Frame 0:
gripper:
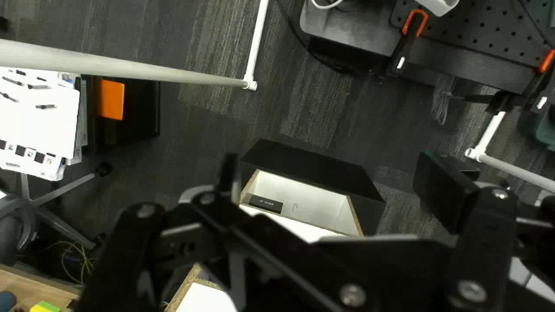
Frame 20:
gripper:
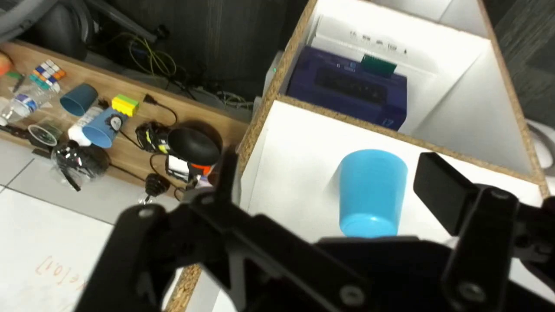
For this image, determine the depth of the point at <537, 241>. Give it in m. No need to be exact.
Approx. 0.1 meters.
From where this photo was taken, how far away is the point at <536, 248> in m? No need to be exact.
Approx. 0.1 meters.
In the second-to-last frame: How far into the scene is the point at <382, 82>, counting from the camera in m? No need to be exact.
Approx. 1.5 meters.
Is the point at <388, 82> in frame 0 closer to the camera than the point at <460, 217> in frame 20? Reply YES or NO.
NO.
